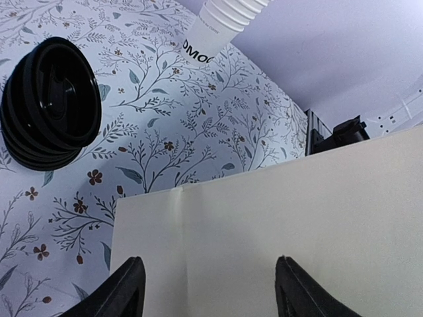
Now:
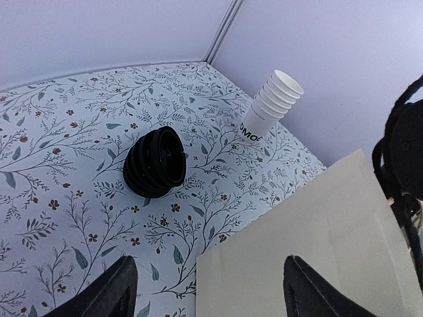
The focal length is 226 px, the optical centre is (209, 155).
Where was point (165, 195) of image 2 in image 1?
[76, 159]
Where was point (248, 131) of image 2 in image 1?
[194, 49]
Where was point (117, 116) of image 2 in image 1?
[7, 48]
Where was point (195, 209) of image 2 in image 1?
[127, 172]
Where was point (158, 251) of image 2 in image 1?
[80, 260]
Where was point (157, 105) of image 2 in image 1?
[66, 25]
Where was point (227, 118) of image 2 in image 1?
[165, 36]
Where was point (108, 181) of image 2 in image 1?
out of view
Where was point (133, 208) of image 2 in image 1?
[28, 192]
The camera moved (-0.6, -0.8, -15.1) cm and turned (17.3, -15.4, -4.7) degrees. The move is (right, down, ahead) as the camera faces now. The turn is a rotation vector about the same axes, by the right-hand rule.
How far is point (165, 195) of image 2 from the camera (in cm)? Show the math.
Match in image 1: (76, 159)
Lens distortion: too large to triangulate
Depth ≈ 37.5 cm
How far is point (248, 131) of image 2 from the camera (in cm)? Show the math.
Match in image 1: (194, 49)
Lens distortion: too large to triangulate
Depth ≈ 56.8 cm
